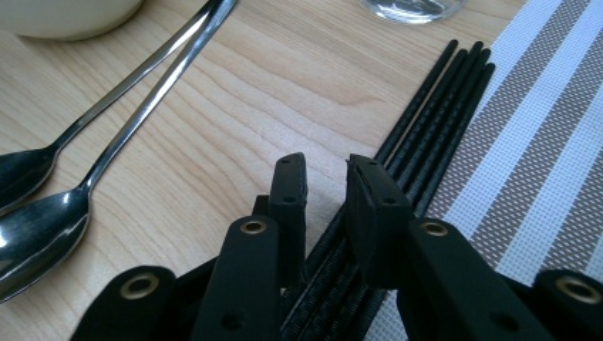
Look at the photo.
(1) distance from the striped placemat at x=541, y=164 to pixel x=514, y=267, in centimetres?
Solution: I get 4.6 cm.
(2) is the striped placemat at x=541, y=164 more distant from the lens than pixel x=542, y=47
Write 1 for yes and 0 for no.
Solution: 0
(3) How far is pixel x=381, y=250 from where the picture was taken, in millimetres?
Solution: It's about 73 mm away.
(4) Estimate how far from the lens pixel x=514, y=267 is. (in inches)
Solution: I'd estimate 4.1 in.
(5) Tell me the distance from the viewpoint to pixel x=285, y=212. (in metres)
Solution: 0.074 m from the camera.
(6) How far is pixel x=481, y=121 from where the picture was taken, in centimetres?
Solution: It's 13.2 cm away.
